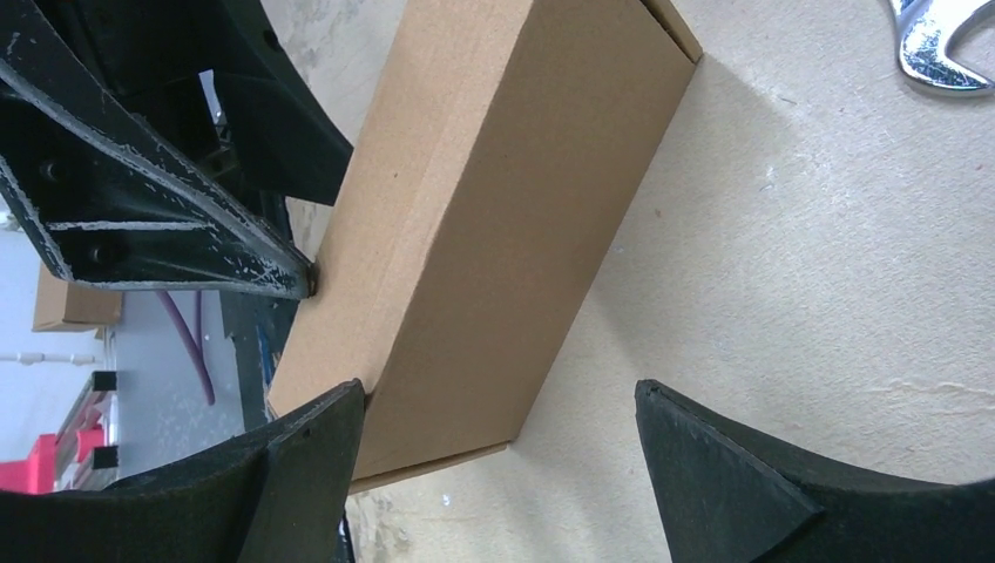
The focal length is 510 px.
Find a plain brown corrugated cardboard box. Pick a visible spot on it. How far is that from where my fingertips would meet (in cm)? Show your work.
Where the fingertips would meet: pixel (500, 378), depth ~ 14.8 cm
Plain brown corrugated cardboard box: pixel (529, 90), depth ~ 13.7 cm
Forward = object depth - fingertip depth = 13.7 - 14.8 = -1.1 cm
Right of the fingertips ~ 0.8 cm
Down from the fingertips ~ -7.9 cm
Straight-line distance = sqrt(forward**2 + right**2 + down**2) = sqrt((-1.1)**2 + 0.8**2 + (-7.9)**2) = 8.0 cm
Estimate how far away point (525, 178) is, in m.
0.152
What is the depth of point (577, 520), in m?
0.207
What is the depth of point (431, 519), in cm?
26.5
